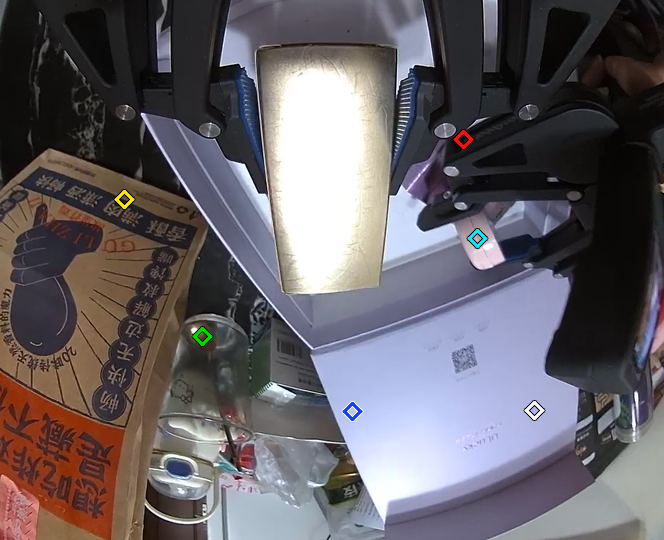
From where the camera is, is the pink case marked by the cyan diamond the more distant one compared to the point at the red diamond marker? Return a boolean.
True
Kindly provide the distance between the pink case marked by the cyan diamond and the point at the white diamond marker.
About 178 millimeters.
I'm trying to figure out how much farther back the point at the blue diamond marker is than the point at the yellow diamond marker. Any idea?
About 70 millimeters.
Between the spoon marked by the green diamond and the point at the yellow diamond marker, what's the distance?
About 156 millimeters.
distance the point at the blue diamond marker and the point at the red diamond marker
About 204 millimeters.
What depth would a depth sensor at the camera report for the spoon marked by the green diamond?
About 257 millimeters.
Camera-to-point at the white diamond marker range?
About 193 millimeters.
